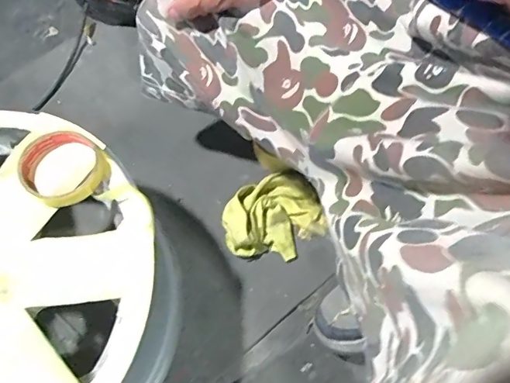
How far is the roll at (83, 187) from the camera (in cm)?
48.5
